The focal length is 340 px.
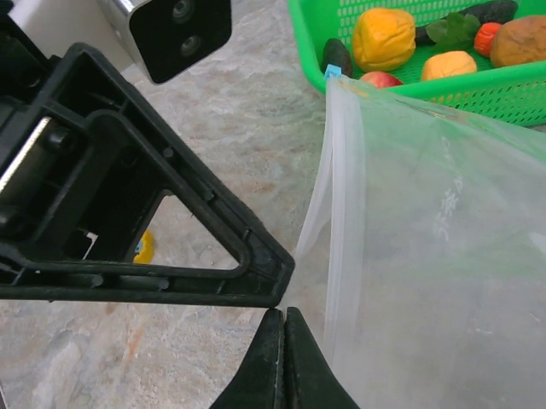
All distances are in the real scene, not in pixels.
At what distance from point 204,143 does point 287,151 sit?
104 mm

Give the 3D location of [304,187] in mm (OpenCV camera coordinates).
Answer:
(29, -18, 342)

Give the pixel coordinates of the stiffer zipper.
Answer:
(339, 187)

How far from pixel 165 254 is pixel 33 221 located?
245 mm

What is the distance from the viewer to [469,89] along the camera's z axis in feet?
0.862

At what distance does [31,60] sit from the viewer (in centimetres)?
9.0

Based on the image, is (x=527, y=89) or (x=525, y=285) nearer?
(x=525, y=285)

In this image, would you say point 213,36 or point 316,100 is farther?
point 316,100

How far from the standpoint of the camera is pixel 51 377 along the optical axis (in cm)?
26.2

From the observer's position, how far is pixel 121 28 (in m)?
0.115

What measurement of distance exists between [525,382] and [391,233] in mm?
135

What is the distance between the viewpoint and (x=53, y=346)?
0.907ft

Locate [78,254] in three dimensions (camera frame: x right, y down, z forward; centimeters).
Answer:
(-7.5, 1.9, 12.7)

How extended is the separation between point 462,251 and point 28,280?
29.4 centimetres

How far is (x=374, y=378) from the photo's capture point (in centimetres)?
23.1

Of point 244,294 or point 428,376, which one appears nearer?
point 244,294

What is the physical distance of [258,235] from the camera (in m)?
0.091

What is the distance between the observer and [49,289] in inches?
2.87
